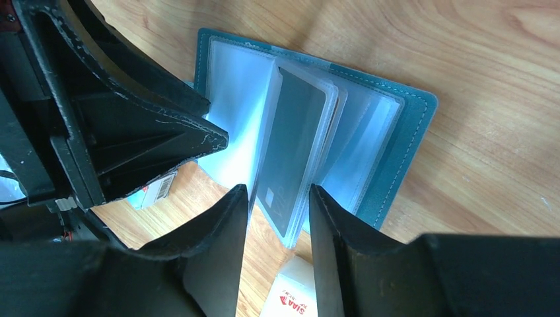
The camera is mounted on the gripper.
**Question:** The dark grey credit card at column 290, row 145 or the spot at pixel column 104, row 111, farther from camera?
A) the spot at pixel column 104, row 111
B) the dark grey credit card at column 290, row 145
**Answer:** B)

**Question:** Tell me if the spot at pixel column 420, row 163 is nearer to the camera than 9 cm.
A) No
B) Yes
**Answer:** A)

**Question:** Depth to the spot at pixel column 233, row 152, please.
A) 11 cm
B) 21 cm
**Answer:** B)

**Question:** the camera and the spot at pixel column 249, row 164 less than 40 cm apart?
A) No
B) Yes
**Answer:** B)

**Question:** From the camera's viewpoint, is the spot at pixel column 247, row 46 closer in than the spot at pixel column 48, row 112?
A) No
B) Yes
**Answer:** A)

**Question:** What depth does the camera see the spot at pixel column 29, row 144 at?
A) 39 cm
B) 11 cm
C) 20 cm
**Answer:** B)

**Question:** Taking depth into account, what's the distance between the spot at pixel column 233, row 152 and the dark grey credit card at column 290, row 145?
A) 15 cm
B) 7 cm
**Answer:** B)

